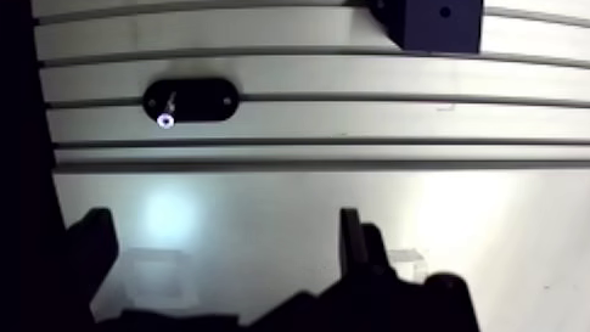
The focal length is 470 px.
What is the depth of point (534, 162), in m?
0.53
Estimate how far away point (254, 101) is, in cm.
49.0
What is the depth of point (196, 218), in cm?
53.0
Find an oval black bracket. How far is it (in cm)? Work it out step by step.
Position in the image: (180, 100)
Opposite edges: (190, 79), (191, 122)
Apparent size = sqrt((191 - 190)^2 + (122 - 79)^2) = 43 px
Physical size: about 4.5 cm
Distance from the camera = focal length * physical size / apparent size = 470 * 4.5 / 43 = 49.2 cm
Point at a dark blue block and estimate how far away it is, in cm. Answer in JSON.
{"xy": [425, 1], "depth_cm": 38.2}
